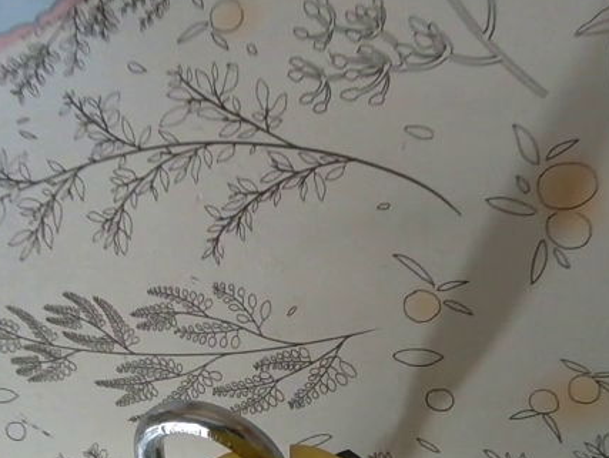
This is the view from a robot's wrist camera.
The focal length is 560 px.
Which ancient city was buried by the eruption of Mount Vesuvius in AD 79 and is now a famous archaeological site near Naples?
Pompeii was buried by the eruption of Mount Vesuvius in AD 79.
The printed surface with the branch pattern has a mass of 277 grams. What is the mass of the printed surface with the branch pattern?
The printed surface has a mass of 277 grams.
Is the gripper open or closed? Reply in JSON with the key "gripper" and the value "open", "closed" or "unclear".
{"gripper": "unclear"}
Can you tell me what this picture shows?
It shows a pale surface printed with leafy branches and round orange-tinted fruits, with a shiny curved metal object and some yellow at the bottom edge.
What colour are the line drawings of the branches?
The branches are drawn in dark grey or black lines.
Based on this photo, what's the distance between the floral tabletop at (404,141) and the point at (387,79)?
Somewhere around 16 mm.
